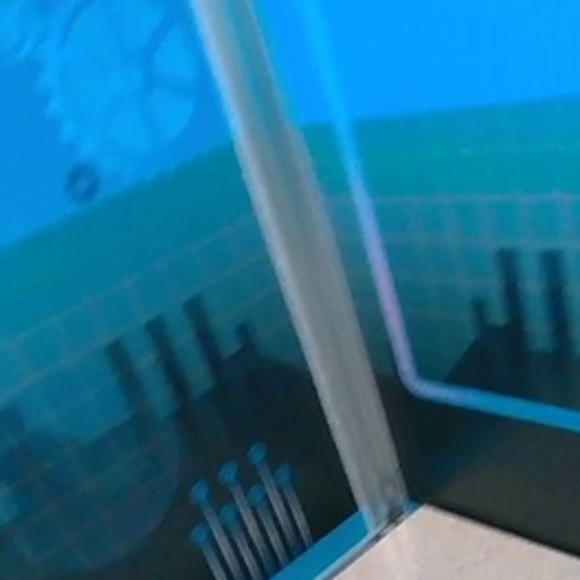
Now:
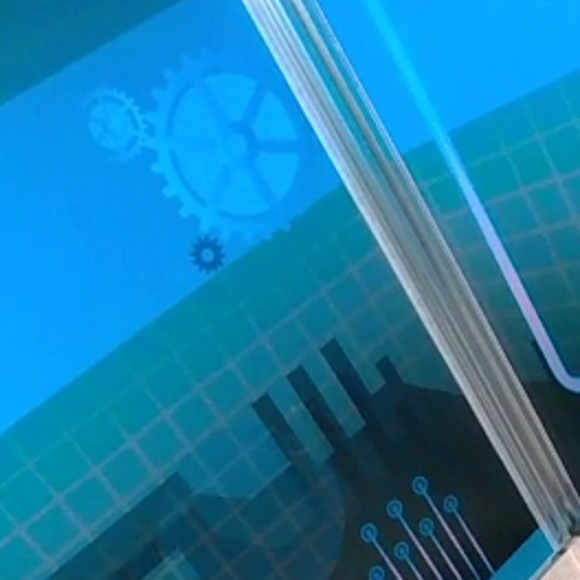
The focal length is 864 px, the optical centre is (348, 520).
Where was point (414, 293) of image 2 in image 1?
[284, 265]
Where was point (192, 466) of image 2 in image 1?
[30, 400]
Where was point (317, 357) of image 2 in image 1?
[178, 310]
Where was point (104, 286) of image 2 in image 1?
out of view
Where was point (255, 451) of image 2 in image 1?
[99, 395]
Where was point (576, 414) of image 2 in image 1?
[416, 414]
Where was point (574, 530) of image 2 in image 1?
[392, 518]
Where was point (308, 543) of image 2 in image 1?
[137, 495]
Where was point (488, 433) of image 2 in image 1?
[330, 414]
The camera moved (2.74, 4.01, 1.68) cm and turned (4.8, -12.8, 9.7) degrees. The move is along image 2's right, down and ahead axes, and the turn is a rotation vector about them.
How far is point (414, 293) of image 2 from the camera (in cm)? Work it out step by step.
Match in image 1: (284, 265)
Lens distortion: small
Corrected for the turn = (284, 265) rotated by (-4.8, 12.8, -9.7) degrees = (441, 339)
Disparity in y = 339 - 293 = 46 px
Pixels from centre = 339 - 520 = -181 px
Depth = (focal length * move down - pixels from centre * move ahead) / disparity = (864 * 4.01 - (-181) * 1.68) / 46 = (3464.64 - (-304.08)) / 46 = 3768.72 / 46 = 81.9 cm
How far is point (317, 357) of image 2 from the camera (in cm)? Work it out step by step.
Match in image 1: (178, 310)
Lens distortion: small
Corrected for the turn = (178, 310) rotated by (-4.8, 12.8, -9.7) degrees = (348, 403)
Disparity in y = 403 - 357 = 46 px
Pixels from centre = 403 - 520 = -117 px
Depth = (focal length * move down - pixels from centre * move ahead) / disparity = (864 * 4.01 - (-117) * 1.68) / 46 = (3464.64 - (-196.56)) / 46 = 3661.2 / 46 = 79.6 cm
